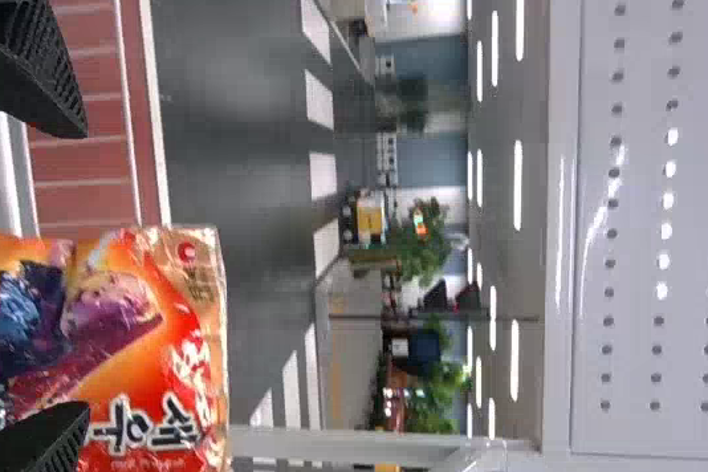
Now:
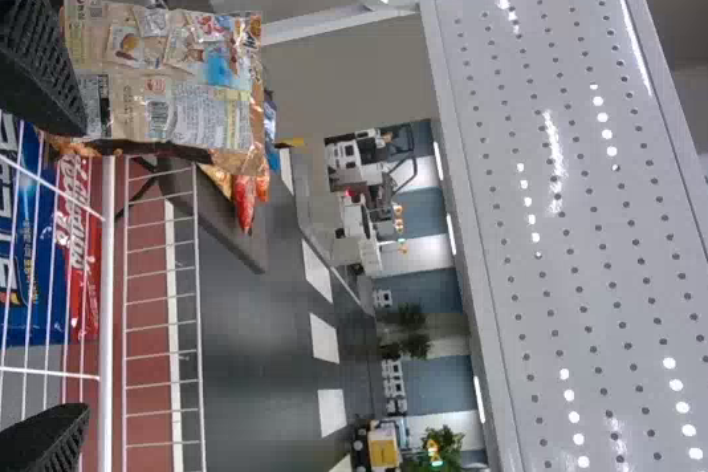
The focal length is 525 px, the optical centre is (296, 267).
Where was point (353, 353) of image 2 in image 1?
[349, 121]
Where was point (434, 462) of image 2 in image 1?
[418, 230]
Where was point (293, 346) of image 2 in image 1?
[287, 111]
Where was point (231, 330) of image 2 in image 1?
[218, 80]
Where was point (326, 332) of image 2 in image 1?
[322, 96]
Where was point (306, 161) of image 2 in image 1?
out of view
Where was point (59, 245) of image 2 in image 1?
out of view
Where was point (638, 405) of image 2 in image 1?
out of view
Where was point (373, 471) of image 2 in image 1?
[359, 235]
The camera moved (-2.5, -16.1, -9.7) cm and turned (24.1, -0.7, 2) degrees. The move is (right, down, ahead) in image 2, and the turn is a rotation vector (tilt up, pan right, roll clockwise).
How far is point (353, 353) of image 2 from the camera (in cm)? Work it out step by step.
In image 1: (349, 121)
Lens distortion: small
With the camera's turn undone = (349, 121) rotated by (-24.1, 0.7, -2) degrees = (353, 344)
Parallax in y = 344 - 353 = -9 px, too small to triangulate
Depth ~ 796.2 cm
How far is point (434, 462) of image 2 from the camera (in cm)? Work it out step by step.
In image 1: (418, 230)
Lens distortion: small
With the camera's turn undone = (418, 230) rotated by (-24.1, 0.7, -2) degrees = (435, 454)
Parallax in y = 454 - 462 = -8 px, too small to triangulate
Depth ~ 723.7 cm
